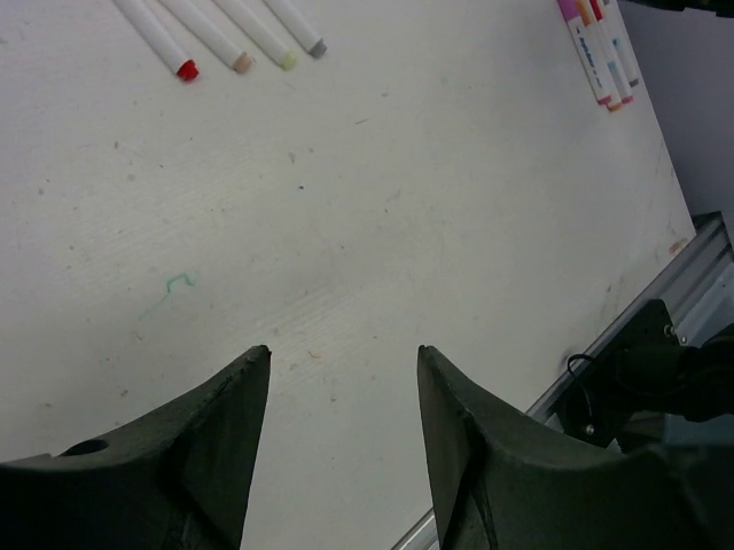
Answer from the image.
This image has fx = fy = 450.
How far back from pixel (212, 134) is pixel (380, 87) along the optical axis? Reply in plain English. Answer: 6.4 centimeters farther.
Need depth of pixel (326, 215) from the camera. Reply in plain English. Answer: About 30.2 centimeters.
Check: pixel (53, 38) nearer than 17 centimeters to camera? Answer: no
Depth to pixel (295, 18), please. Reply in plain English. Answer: 29.8 centimeters.
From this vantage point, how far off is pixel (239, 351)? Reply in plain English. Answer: The depth is 26.6 centimeters.
